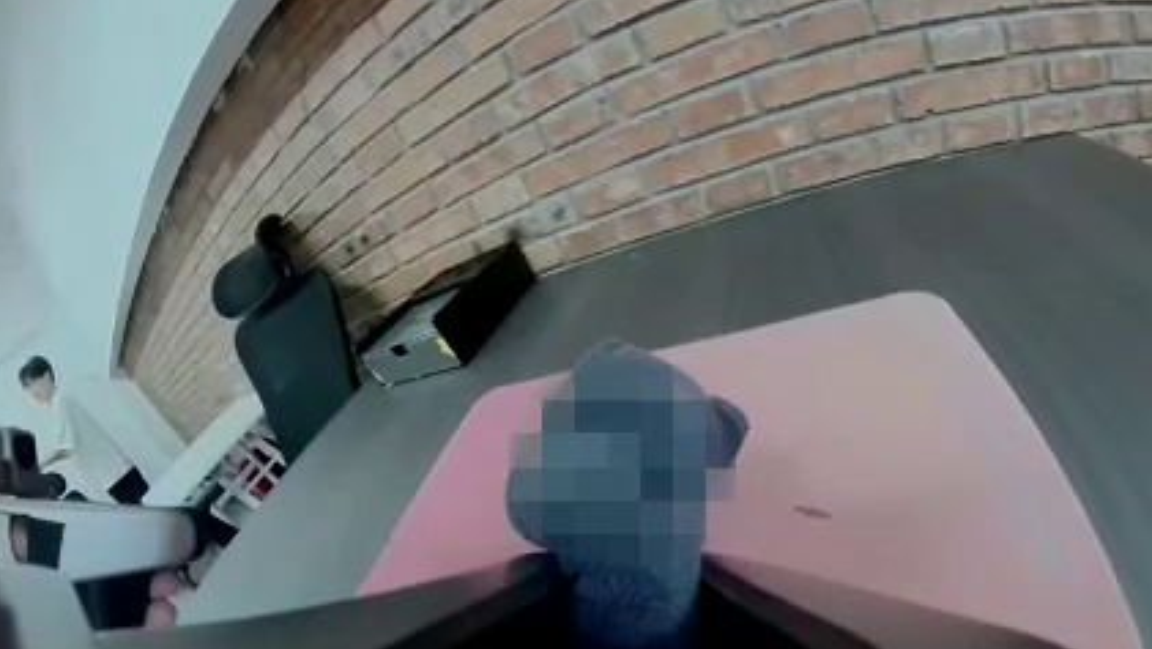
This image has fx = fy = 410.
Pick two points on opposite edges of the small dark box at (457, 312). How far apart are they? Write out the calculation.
Real size ≈ 29.9 cm
Edges: (381, 380), (521, 257)
Apparent size = √((521 − 381)² + (380 − 257)²) = 186 px
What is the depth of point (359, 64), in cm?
54.2
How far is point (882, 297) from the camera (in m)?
0.301
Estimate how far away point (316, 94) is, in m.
0.582
